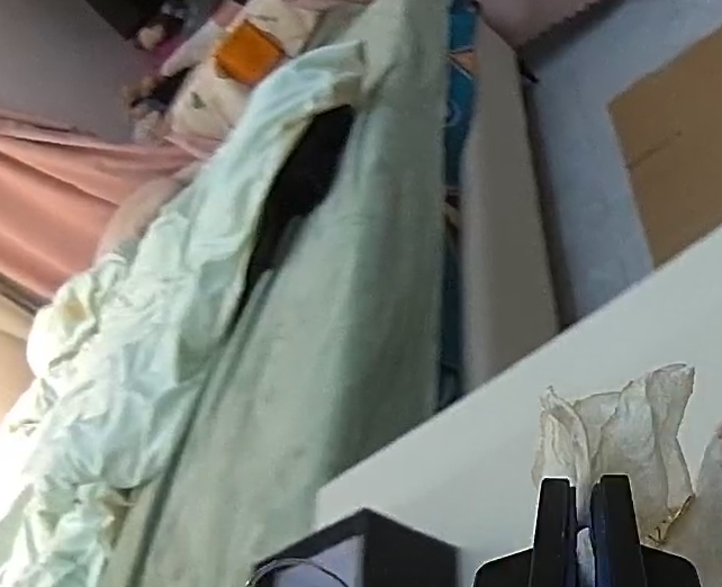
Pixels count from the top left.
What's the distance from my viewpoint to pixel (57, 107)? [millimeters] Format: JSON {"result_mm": 2154}
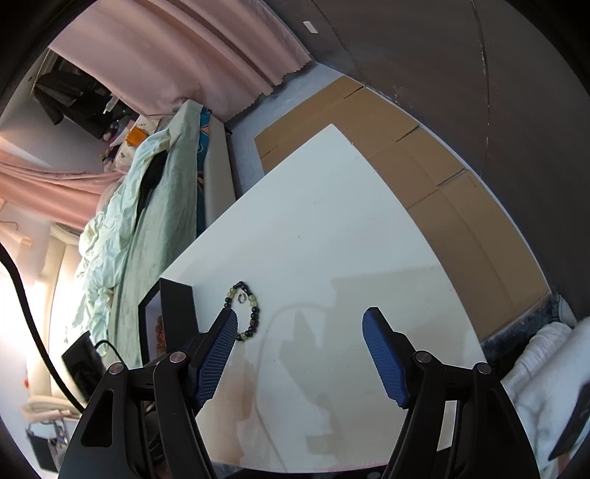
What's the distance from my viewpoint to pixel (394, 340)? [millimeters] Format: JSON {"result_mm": 86}
